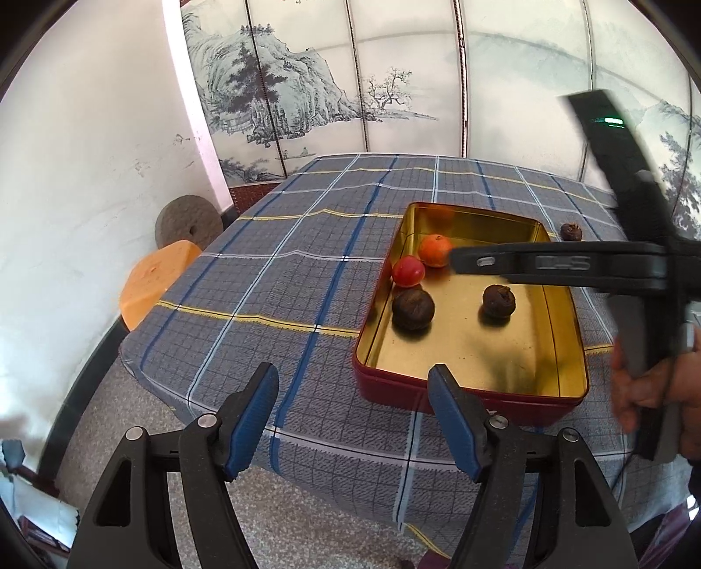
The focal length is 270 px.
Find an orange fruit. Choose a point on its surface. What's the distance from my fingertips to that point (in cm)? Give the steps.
Where the fingertips would meet: pixel (351, 366), depth: about 13.1 cm
Orange fruit: pixel (435, 251), depth: about 28.0 cm
Forward = object depth - fingertip depth = 28.0 - 13.1 = 14.9 cm
Right of the fingertips: about 9.0 cm
Down from the fingertips: about -8.4 cm
Total distance = sqrt(forward^2 + right^2 + down^2) = sqrt(14.9^2 + 9.0^2 + (-8.4)^2) = 19.3 cm
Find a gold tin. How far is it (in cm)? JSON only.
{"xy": [565, 333], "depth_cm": 18.1}
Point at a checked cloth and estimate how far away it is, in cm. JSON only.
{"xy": [272, 280], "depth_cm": 31.6}
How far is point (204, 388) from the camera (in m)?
0.222
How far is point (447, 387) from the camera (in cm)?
9.1
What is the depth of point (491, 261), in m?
0.143
